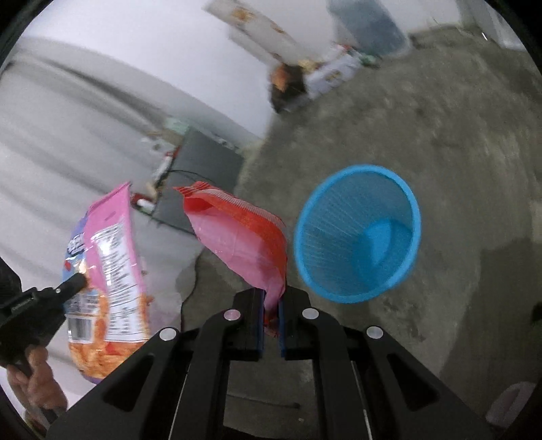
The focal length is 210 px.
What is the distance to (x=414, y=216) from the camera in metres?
0.241

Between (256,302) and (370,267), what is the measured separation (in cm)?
47.5

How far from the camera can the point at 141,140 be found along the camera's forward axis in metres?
1.081

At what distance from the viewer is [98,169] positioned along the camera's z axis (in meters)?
0.915

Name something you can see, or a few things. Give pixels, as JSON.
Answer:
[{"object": "snack bag", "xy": [108, 271]}, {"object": "blue mesh basket", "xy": [356, 234]}]

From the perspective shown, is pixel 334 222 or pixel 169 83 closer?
pixel 334 222

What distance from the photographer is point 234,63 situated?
3.353 feet

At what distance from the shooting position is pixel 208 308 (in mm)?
1034

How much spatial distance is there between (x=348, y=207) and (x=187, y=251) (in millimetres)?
1101

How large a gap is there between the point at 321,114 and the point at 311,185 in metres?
0.391

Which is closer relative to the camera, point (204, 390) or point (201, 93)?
point (204, 390)

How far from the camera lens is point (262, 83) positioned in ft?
3.840

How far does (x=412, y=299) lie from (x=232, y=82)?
1.347 m

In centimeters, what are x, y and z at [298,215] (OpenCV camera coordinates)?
(10.4, -3.0, 75.3)

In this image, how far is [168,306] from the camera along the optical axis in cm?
120.0

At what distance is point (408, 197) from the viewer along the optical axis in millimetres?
255

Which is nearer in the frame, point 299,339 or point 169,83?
point 299,339

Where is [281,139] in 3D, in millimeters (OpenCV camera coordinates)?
(58, -442, 1038)
